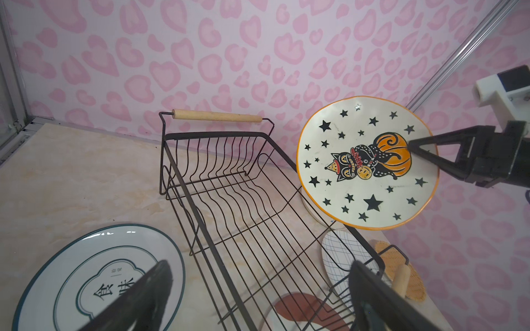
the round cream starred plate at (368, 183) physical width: 19.1 cm
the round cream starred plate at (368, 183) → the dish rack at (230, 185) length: 37.3 cm
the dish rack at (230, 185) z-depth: 56.9 cm
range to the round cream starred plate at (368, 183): 31.7 cm
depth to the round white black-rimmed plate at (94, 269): 30.5 cm
